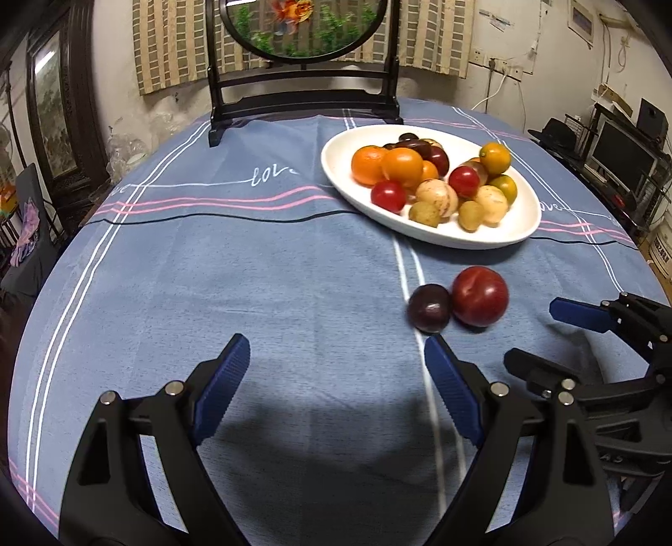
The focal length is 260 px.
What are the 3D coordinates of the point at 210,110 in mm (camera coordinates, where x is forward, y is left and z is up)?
(925, 575, 717)

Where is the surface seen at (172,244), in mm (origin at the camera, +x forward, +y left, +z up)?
(202, 149, 20)

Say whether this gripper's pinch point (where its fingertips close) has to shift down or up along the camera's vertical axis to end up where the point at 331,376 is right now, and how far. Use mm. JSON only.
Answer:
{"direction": "down", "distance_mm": 28}

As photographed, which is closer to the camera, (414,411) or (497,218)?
(414,411)

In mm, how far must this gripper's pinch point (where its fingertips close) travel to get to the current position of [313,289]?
53

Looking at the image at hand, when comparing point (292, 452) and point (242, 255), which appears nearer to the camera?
point (292, 452)

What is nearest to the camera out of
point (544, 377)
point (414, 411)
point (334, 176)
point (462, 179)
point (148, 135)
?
point (544, 377)

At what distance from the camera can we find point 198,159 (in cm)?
32.8

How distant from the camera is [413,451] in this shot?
0.351ft

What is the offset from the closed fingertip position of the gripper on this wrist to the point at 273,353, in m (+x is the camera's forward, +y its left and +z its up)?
(0.015, 0.037, -0.017)

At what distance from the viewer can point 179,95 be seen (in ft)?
2.752

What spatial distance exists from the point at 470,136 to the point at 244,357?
1.712 ft

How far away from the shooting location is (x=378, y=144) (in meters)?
0.320

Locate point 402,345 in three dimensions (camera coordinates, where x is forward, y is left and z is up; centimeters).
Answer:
(15.1, -4.1, -4.9)

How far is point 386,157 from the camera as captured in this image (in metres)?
0.216

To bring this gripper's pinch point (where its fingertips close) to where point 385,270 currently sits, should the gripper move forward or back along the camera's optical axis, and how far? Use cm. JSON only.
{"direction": "forward", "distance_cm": 5.8}

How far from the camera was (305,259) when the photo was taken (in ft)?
0.643

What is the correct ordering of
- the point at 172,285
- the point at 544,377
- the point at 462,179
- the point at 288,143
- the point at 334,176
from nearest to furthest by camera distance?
1. the point at 544,377
2. the point at 172,285
3. the point at 462,179
4. the point at 334,176
5. the point at 288,143

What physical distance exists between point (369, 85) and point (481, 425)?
119.7cm

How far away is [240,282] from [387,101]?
18.00 inches

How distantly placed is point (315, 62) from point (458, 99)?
3.057 ft

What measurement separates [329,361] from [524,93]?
154.2 cm

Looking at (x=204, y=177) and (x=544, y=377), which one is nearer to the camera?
(x=544, y=377)

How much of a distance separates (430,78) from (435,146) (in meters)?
0.981

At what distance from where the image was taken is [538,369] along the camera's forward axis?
0.097 meters

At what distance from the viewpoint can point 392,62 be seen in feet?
1.223

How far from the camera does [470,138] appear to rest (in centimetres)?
40.2
